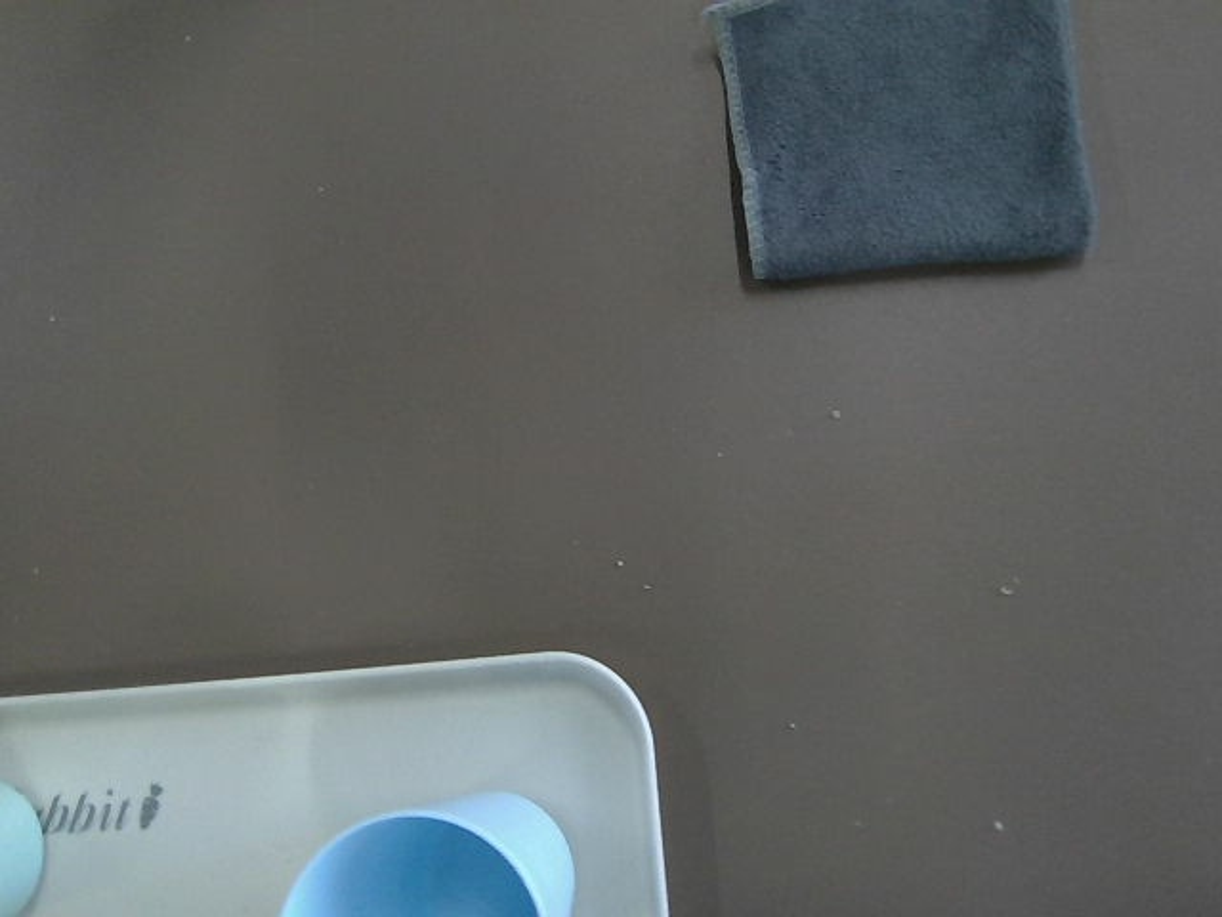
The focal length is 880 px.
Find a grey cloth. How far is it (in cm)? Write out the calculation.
Position in the image: (907, 130)
Opposite edges: (729, 145), (1077, 117)
Size in pixels = √((1077 − 729)² + (145 − 117)²) = 349 px
Physical size ≈ 12.4 cm
Depth = focal length × physical size / size in pixels = 880 × 12.4 / 349 = 31.3 cm
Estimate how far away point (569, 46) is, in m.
0.36
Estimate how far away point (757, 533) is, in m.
0.32
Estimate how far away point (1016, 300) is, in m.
0.32
